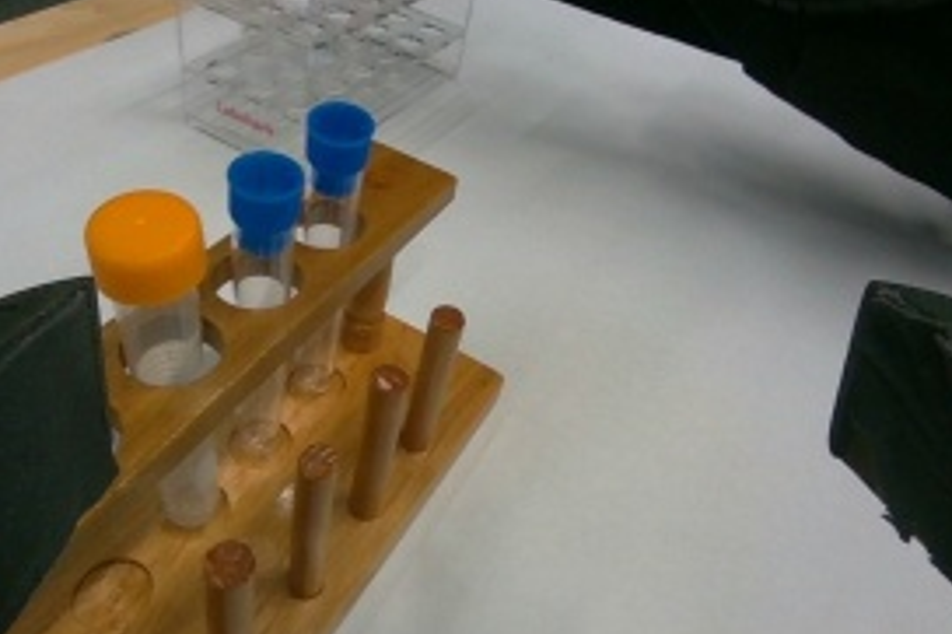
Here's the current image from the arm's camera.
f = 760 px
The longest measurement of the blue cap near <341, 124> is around 2.2 centimeters.
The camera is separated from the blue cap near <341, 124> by 18.4 centimeters.
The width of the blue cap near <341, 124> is 1.4 centimeters.
